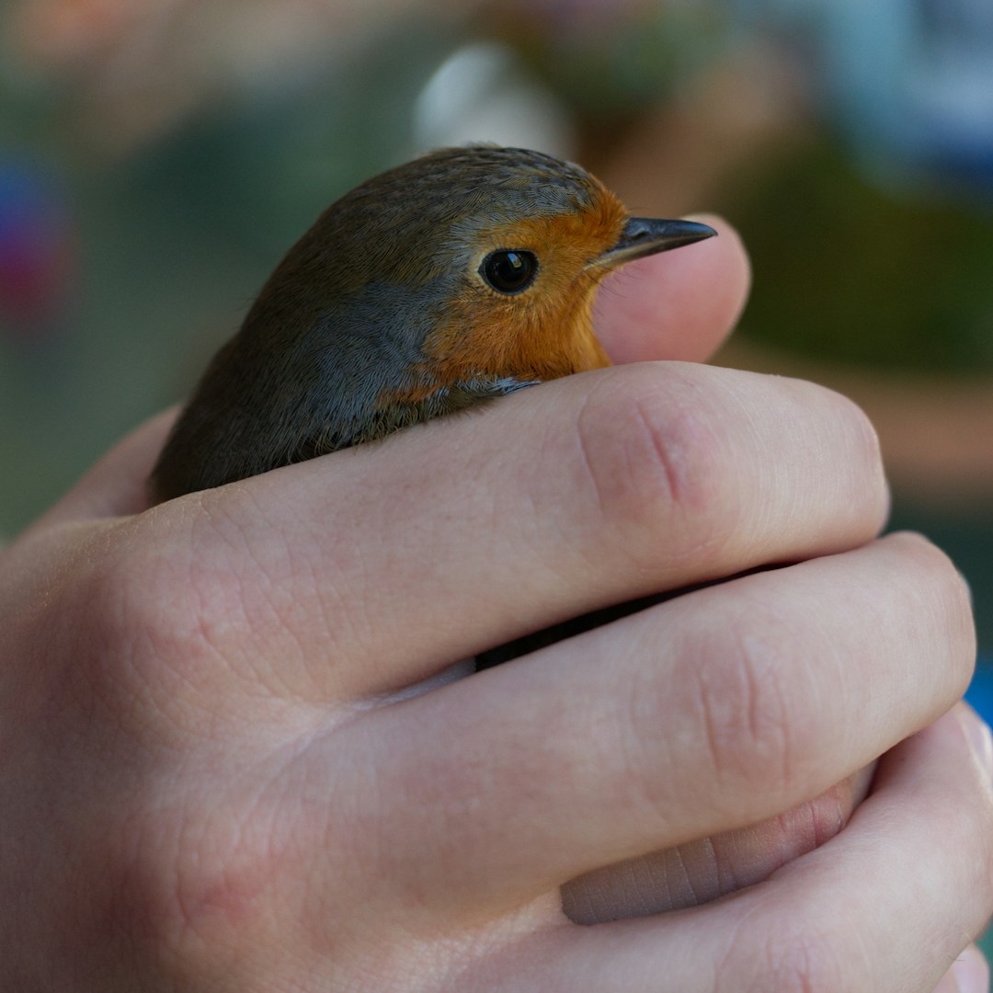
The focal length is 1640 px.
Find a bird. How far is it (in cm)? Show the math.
Position in the image: (411, 312)
Endpoints: (153, 471), (705, 224)
Size in pixels = √((705 − 153)² + (471 − 224)²) = 605 px
True size ≈ 5.7 cm
Depth = focal length × true size / size in pixels = 1640 × 5.7 / 605 = 15.5 cm
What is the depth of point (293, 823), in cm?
12.4
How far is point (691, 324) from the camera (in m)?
0.173
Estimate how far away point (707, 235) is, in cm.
16.8
